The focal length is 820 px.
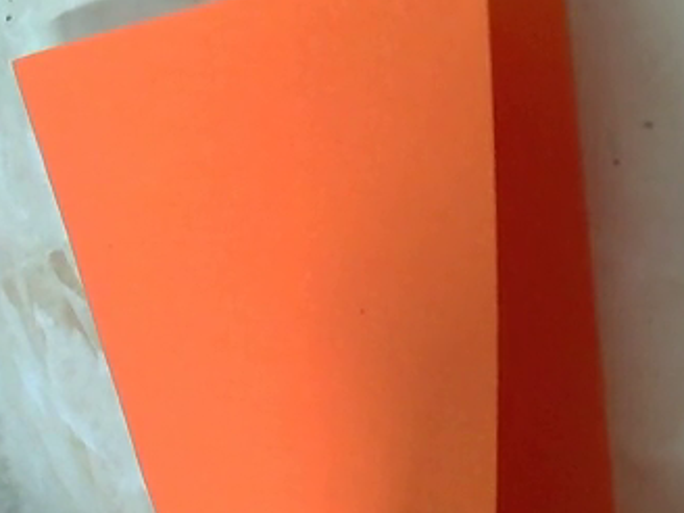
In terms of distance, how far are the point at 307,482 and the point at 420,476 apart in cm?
2.6

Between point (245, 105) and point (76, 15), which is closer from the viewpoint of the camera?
point (245, 105)

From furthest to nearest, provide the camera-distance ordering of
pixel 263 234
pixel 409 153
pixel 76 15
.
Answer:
pixel 76 15 → pixel 263 234 → pixel 409 153

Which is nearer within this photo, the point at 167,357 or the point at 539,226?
the point at 539,226

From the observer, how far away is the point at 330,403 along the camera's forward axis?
0.331 feet

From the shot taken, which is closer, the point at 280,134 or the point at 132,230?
the point at 280,134

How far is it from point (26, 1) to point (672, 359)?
11.6 centimetres

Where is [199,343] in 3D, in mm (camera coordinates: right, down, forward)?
(-21, 13, 125)

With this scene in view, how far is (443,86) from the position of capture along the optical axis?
0.073m

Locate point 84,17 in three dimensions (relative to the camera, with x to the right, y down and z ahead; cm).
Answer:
(-3.6, -3.3, 12.3)

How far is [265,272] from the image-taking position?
0.342 ft

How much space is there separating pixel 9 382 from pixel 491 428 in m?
0.166

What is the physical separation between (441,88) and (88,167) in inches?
3.11

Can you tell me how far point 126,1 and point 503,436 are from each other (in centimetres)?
7.5

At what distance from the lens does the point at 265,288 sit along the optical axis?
105 millimetres

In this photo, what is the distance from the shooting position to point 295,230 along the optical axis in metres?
0.097

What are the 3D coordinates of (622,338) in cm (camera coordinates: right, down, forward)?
(2.3, 0.7, 6.5)

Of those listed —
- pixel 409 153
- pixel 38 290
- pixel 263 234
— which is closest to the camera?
pixel 409 153

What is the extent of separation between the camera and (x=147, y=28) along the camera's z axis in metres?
0.109

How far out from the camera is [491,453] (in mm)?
78

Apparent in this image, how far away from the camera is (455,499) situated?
0.085m

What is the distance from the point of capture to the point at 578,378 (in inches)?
2.72

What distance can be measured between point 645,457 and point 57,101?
0.109 metres
